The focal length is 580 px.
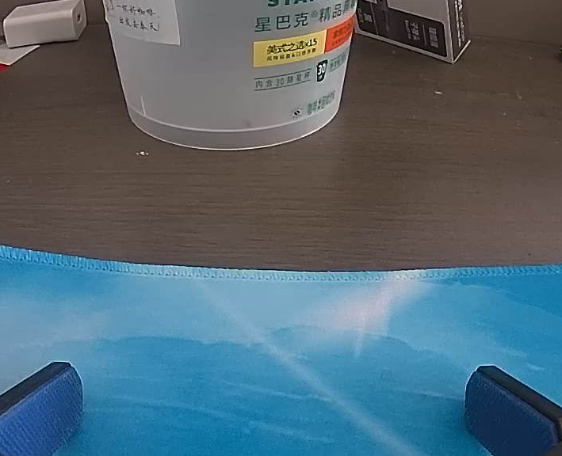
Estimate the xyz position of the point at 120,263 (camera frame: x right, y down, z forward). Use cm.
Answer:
(-5.2, 1.1, 18.7)

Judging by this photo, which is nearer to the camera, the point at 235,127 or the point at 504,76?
the point at 235,127

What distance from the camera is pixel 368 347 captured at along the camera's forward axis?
0.169 meters

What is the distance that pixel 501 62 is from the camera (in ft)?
1.169

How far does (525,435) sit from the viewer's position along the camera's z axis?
10.1 centimetres

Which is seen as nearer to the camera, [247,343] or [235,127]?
[247,343]

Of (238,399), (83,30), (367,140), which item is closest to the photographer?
(238,399)

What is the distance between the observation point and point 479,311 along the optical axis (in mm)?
180

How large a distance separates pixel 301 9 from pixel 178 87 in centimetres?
6.2

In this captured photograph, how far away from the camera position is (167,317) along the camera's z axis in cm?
17.4

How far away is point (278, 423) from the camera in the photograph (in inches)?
5.84

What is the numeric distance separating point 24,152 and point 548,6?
35.7cm

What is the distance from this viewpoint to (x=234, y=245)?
210mm

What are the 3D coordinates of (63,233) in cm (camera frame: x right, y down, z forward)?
(-8.3, 0.2, 21.4)

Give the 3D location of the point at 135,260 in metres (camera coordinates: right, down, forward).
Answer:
(-0.051, 0.011, 0.203)

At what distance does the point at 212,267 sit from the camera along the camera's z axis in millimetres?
201

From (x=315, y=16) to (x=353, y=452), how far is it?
0.555 ft

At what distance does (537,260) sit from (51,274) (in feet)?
0.558

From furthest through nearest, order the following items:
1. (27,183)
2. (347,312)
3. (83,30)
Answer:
(83,30)
(27,183)
(347,312)

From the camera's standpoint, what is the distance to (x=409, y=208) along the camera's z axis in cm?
22.9

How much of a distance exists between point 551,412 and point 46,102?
11.41 inches

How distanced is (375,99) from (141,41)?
5.10 inches

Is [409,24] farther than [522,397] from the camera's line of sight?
Yes
